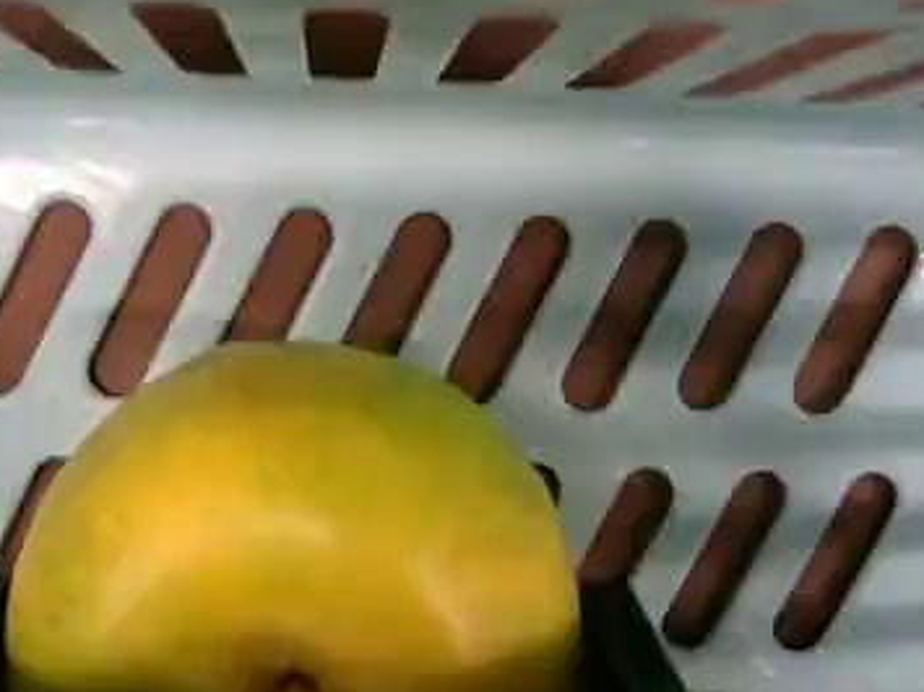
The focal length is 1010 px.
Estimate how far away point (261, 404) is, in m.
0.125
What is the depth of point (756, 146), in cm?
18.3
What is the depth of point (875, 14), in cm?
10.5
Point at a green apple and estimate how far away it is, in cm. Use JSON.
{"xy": [295, 597], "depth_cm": 11.4}
